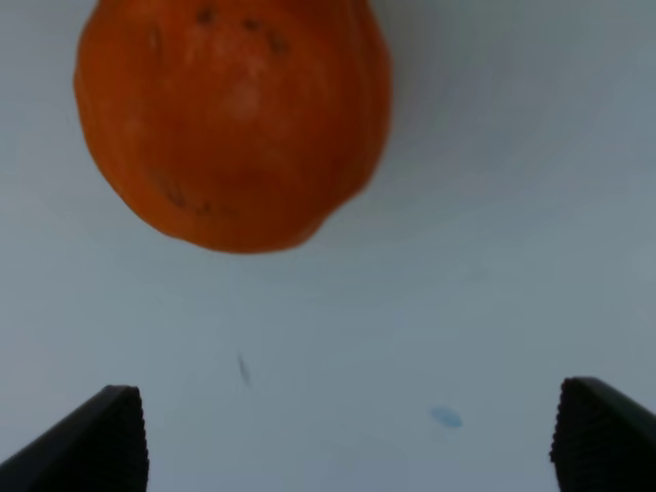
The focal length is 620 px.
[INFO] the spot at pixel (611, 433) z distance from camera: 3.8 inches
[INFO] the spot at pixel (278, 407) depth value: 9.7 inches
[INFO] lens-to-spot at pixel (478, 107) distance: 7.3 inches
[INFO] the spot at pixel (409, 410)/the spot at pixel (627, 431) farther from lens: The spot at pixel (409, 410)
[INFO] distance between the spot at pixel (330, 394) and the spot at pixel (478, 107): 4.7 inches
